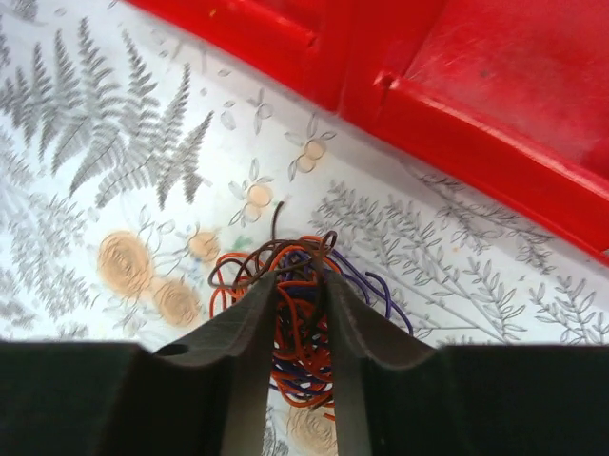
Q: Which has the larger depth value, pixel (x=449, y=327) or pixel (x=327, y=64)?
A: pixel (x=449, y=327)
Q: distance camera pixel (x=366, y=273)
(in inches) Roughly is fine.
A: roughly 7 inches
Q: Ranking pixel (x=452, y=123) and pixel (x=590, y=89) by distance from the camera, which comes out farther?
A: pixel (x=590, y=89)
Q: I'm wondering how far pixel (x=449, y=327) is from pixel (x=452, y=123). (in inches) Roughly is fine.
A: roughly 4 inches
Q: I'd like the distance from the camera to pixel (x=409, y=328). (in inches) Roughly is fine.
A: roughly 7 inches
Q: What's the spatial distance between pixel (x=590, y=89) and pixel (x=409, y=328) in inches? Roughly is fine.
A: roughly 5 inches
Q: Estimate, in the real 3D scene, the distance from pixel (x=523, y=300) to pixel (x=366, y=273). (in inches) Roughly is fine.
A: roughly 3 inches
